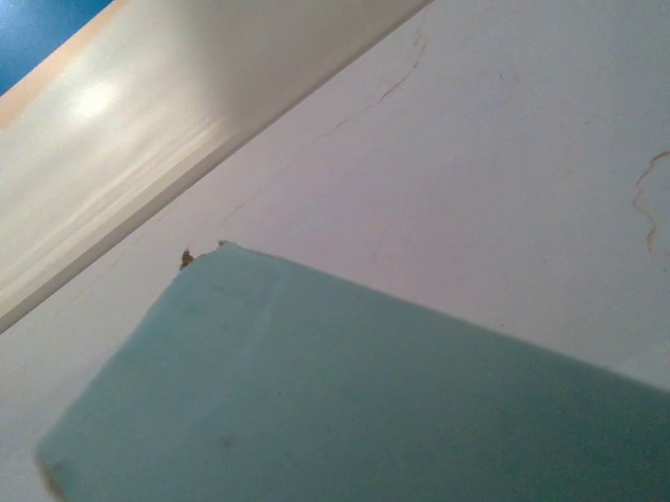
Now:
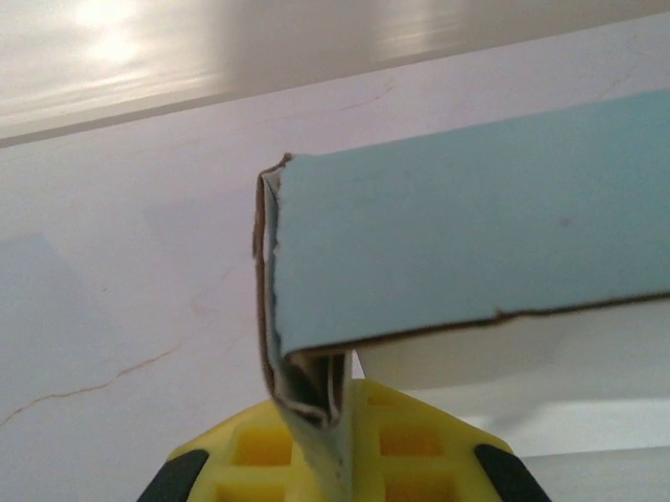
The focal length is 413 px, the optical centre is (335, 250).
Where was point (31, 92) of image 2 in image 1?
[63, 218]
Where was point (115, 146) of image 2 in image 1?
[165, 242]
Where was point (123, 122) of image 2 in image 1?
[158, 208]
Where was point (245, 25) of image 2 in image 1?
[233, 49]
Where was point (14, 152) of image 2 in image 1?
[75, 285]
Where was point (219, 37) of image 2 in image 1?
[212, 75]
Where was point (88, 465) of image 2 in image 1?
out of view
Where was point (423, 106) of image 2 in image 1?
[477, 52]
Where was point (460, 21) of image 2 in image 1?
out of view
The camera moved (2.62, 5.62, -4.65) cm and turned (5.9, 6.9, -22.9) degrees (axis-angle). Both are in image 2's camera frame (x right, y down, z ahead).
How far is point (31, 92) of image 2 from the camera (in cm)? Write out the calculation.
Same point in image 1: (63, 218)
Lens distortion: small
Corrected for the turn = (63, 218) rotated by (-5.9, -6.9, 22.9) degrees = (21, 138)
Shift in y = 138 - 92 = 46 px
Pixels from centre = 138 - 250 = -112 px
Depth = (focal length * move down - pixels from centre * move ahead) / shift = (413 * 5.62 - (-112) * (-4.65)) / 46 = (2321.06 - 520.8) / 46 = 1800.26 / 46 = 39.1 cm
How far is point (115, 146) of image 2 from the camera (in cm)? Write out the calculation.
Same point in image 1: (165, 242)
Lens distortion: small
Corrected for the turn = (165, 242) rotated by (-5.9, -6.9, 22.9) degrees = (115, 205)
Shift in y = 205 - 146 = 59 px
Pixels from centre = 205 - 250 = -45 px
Depth = (focal length * move down - pixels from centre * move ahead) / shift = (413 * 5.62 - (-45) * (-4.65)) / 59 = (2321.06 - 209.25) / 59 = 2111.81 / 59 = 35.8 cm
